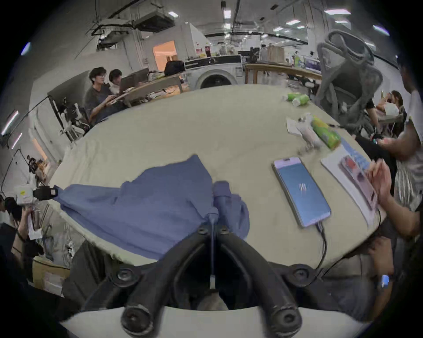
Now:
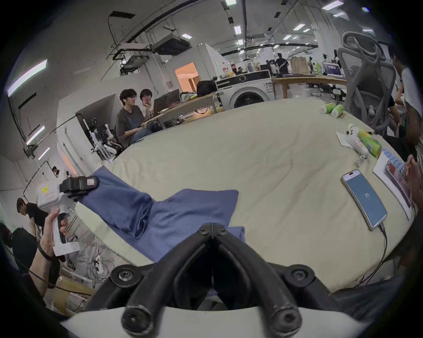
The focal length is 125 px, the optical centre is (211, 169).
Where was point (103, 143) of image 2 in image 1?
[71, 124]
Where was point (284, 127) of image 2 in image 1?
[232, 110]
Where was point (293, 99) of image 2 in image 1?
[259, 85]
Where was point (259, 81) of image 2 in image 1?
[229, 65]
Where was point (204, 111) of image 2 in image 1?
[172, 91]
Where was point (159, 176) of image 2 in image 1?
[109, 155]
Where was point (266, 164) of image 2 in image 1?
[196, 144]
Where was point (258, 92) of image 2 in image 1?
[226, 75]
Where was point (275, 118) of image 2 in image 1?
[228, 101]
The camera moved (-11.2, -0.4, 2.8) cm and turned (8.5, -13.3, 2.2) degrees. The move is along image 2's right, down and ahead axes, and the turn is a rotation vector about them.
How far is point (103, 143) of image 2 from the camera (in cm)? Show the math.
In image 1: (71, 124)
Lens distortion: too large to triangulate
Estimated depth: about 231.2 cm
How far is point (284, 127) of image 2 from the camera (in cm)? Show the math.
In image 1: (232, 110)
Lens distortion: too large to triangulate
Estimated depth: about 44.3 cm
